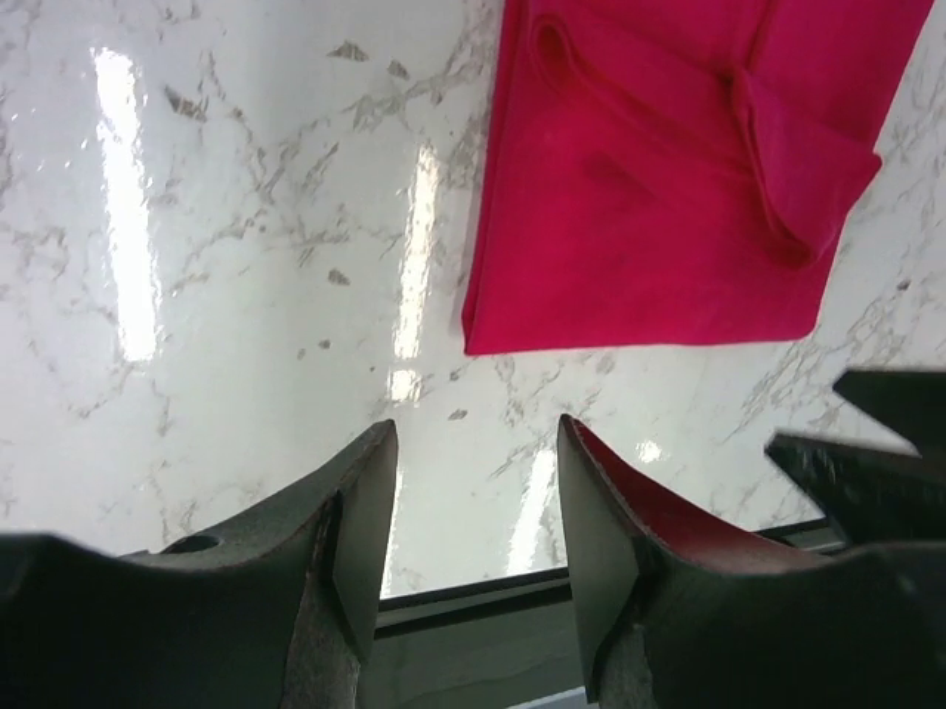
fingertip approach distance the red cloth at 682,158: 17 centimeters
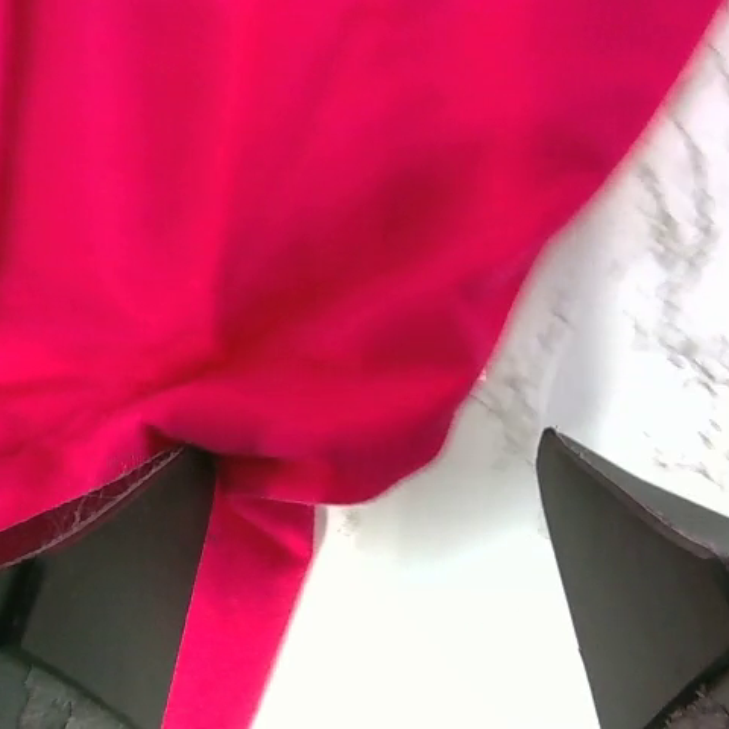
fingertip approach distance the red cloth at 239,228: 4 centimeters
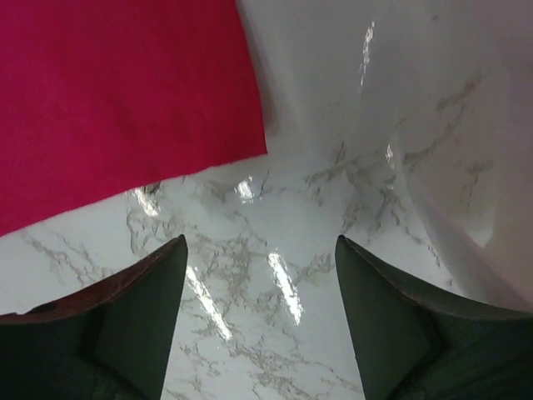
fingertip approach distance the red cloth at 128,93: 4 centimeters
